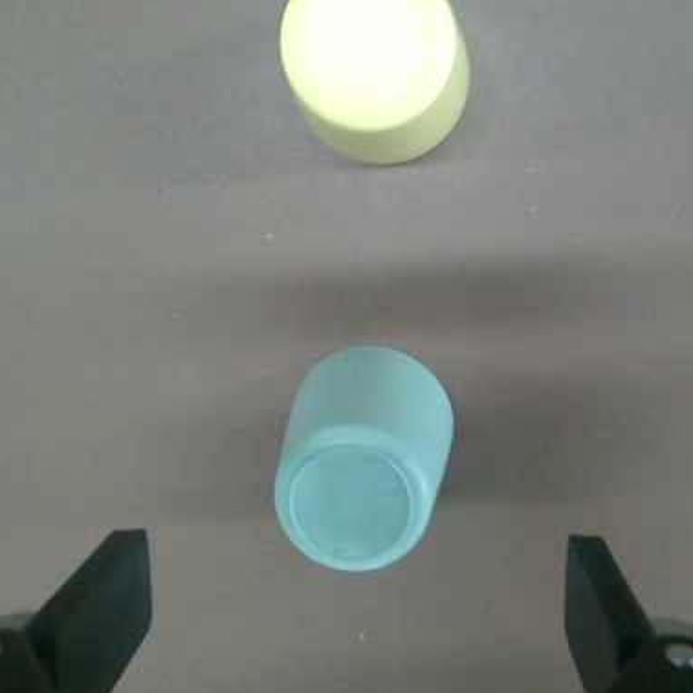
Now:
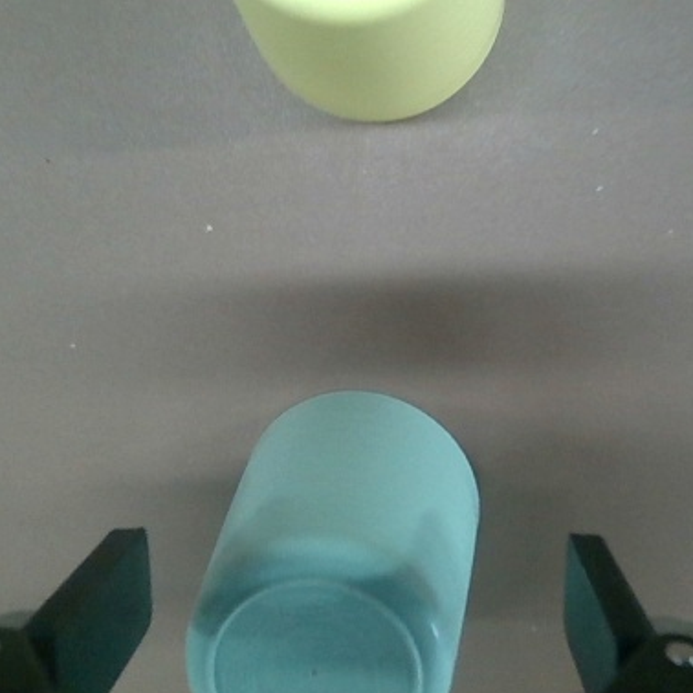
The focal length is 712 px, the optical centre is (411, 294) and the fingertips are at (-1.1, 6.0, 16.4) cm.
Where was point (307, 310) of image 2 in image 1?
[335, 291]
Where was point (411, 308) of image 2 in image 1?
[408, 289]
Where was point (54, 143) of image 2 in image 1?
[162, 180]
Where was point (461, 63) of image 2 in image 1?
[440, 131]
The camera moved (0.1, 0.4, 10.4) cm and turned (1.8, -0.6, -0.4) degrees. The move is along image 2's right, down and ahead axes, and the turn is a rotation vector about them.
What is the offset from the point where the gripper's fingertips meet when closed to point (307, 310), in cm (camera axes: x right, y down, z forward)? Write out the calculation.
Same point in image 1: (335, 291)
Lens distortion: small
Corrected for the turn = (335, 291) rotated by (-1.8, 0.6, 0.4) degrees = (342, 313)
Shift in x = 342 - 307 = 35 px
Pixels from centre = 342 - 411 = -69 px
Depth = (focal length * move right - pixels from centre * move ahead) / shift = (712 * 0.1 - (-69) * 10.4) / 35 = (71.2 - (-717.6)) / 35 = 788.8 / 35 = 22.5 cm
Right of the camera = (x - centre x) * depth / focal length = (307 - 411) * 22.5 / 712 = -3.3 cm
Down from the camera = (y - centre y) * depth / focal length = (310 - 294) * 22.5 / 712 = 0.5 cm
From the fingertips = (right, down, depth) - fingertips = (-3.3, 0.5, 22.5) - (-1.1, 6.0, 16.4) = (-2.2, -5.5, 6.1) cm
Between the fingers? no
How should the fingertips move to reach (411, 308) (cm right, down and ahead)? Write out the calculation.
Same point in image 1: (408, 289)
Lens distortion: small
Corrected for the turn = (408, 289) rotated by (-1.8, 0.6, 0.4) degrees = (415, 311)
Shift in x = 415 - 411 = 4 px, too small to triangulate
Estimated depth: about 21.7 cm
Right of the camera = (x - centre x) * depth / focal length = (411 - 411) * 21.7 / 712 = 0.0 cm
Down from the camera = (y - centre y) * depth / focal length = (308 - 294) * 21.7 / 712 = 0.4 cm
From the fingertips = (right, down, depth) - fingertips = (0.0, 0.4, 21.7) - (-1.1, 6.0, 16.4) = (1.1, -5.6, 5.3) cm
Between the fingers? no
